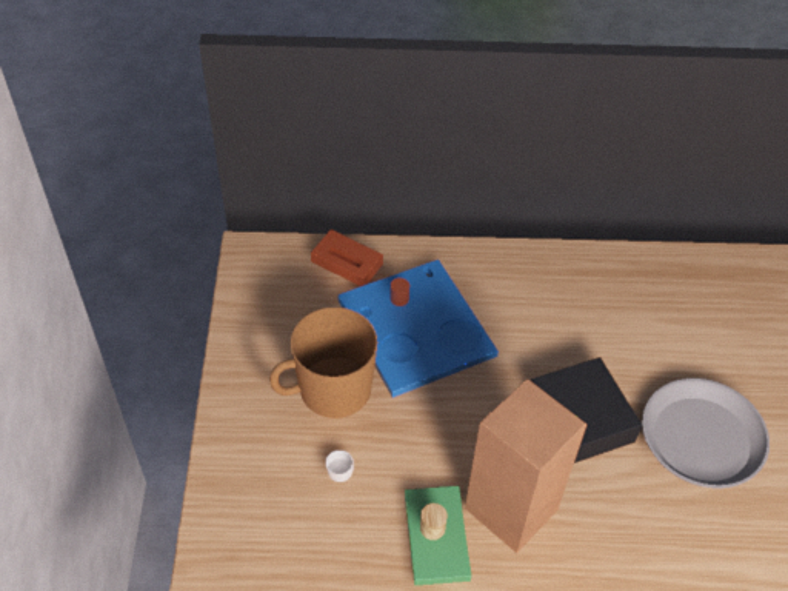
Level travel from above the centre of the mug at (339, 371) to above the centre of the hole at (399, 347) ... 9.2 centimeters
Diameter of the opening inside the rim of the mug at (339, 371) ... 9.5 centimeters
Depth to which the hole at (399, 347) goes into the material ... 0.5 centimeters
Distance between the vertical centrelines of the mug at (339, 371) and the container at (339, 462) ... 11.2 centimeters
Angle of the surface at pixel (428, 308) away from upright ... 90°
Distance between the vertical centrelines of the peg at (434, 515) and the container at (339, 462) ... 12.8 centimeters
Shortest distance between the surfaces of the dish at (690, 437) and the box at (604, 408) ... 0.6 centimeters
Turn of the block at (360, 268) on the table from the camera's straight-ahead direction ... 61°
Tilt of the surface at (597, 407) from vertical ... 90°
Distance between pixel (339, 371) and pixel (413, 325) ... 11.1 centimeters
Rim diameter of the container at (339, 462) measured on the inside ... 2.9 centimeters
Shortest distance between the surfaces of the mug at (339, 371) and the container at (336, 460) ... 5.3 centimeters
